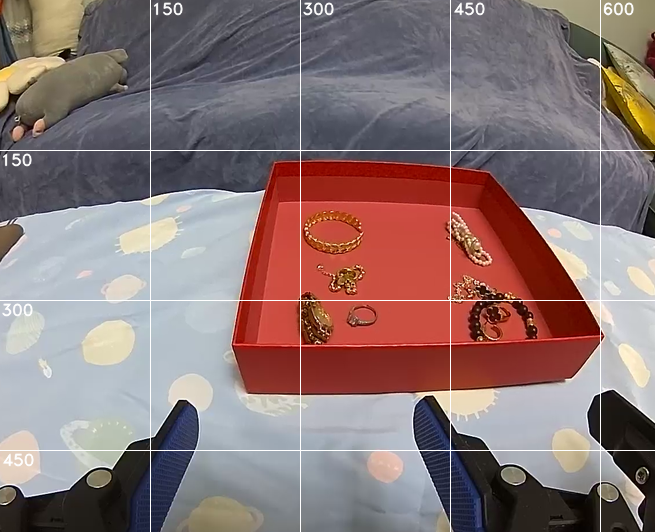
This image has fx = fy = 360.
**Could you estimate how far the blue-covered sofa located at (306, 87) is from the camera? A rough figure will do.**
Approx. 85 centimeters

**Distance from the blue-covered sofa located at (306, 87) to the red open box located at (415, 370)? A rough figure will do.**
Approx. 84 centimeters

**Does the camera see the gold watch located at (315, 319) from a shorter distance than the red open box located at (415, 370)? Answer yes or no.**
No

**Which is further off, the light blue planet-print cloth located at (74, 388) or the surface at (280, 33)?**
The surface at (280, 33)

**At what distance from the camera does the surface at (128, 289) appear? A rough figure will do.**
Approx. 28 centimeters

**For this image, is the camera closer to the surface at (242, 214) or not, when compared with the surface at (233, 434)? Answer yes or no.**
No

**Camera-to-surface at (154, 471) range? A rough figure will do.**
Approx. 7 centimeters

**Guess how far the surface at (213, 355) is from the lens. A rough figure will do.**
Approx. 23 centimeters

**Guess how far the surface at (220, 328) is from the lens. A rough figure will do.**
Approx. 25 centimeters

